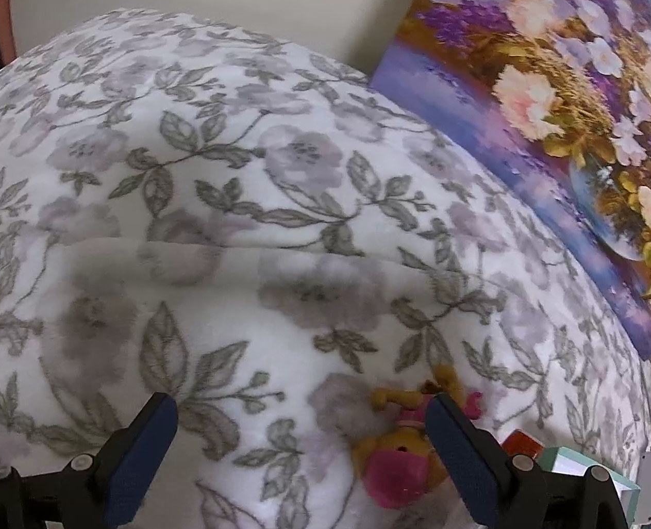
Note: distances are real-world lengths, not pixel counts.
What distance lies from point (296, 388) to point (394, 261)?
104 mm

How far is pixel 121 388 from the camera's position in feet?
0.399

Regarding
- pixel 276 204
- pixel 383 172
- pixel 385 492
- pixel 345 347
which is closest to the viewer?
pixel 385 492

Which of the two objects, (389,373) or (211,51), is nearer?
(389,373)

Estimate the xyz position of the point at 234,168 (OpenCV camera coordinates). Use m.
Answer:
(-0.061, -0.067, 0.204)

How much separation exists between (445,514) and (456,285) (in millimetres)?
149

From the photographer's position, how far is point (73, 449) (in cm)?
9.7

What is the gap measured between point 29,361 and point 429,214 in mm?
288

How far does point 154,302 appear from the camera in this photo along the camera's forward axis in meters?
0.147

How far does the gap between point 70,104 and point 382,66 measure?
317mm

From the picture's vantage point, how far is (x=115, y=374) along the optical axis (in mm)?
124

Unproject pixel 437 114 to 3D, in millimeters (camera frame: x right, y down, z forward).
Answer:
(124, -167, 306)

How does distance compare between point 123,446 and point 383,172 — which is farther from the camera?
point 383,172

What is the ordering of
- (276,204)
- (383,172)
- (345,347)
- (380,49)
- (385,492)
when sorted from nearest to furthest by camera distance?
(385,492) < (345,347) < (276,204) < (383,172) < (380,49)

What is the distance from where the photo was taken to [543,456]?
151 millimetres

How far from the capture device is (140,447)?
68 millimetres

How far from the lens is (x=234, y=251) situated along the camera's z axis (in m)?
0.161

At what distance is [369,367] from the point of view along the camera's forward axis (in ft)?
0.550

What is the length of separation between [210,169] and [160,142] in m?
0.051

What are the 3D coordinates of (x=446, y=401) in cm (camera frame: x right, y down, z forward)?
(4.4, 4.6, 9.8)

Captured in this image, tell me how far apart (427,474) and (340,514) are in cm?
5.1

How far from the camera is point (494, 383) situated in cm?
18.8

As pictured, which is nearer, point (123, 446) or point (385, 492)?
point (123, 446)
